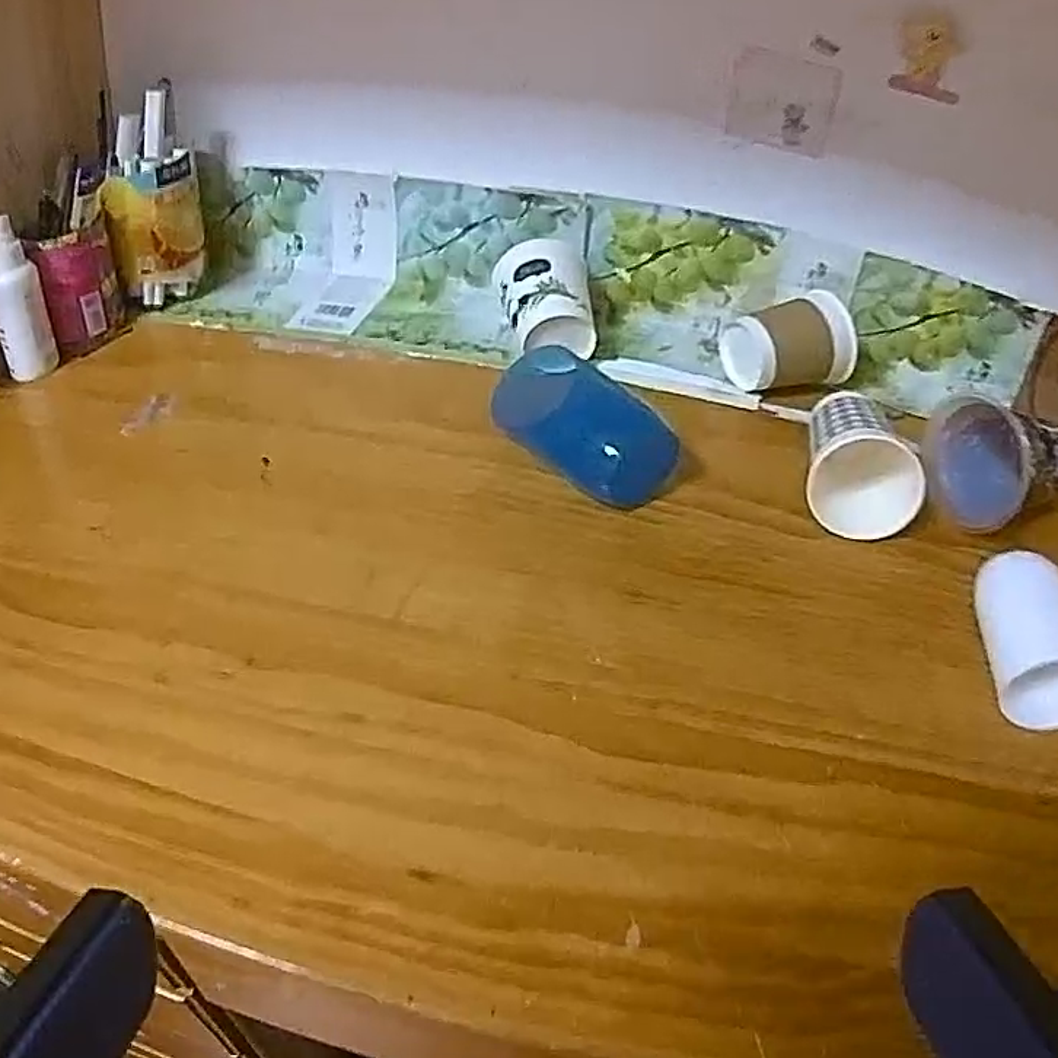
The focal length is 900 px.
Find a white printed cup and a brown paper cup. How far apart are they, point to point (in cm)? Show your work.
White printed cup: at (541, 279), depth ~ 59.6 cm
Brown paper cup: at (789, 338), depth ~ 58.1 cm
Gap across the image ~ 17.9 cm
Depth gap = 59.6 - 58.1 = 1.5 cm
Distance = sqrt(gap across the image**2 + depth gap**2) = sqrt(17.9**2 + 1.5**2) = 18.0 cm
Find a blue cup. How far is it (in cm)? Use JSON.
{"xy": [585, 426], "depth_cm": 50.1}
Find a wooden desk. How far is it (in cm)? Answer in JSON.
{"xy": [373, 688], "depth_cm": 42.7}
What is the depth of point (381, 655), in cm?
44.1
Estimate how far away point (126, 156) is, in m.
0.57
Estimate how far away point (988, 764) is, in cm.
41.3
